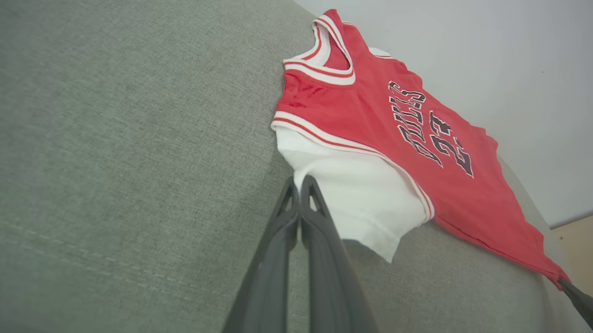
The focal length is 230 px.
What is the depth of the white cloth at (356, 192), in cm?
18.0
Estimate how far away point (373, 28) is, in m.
0.55
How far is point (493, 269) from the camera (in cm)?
24.2
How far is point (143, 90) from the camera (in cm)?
14.4
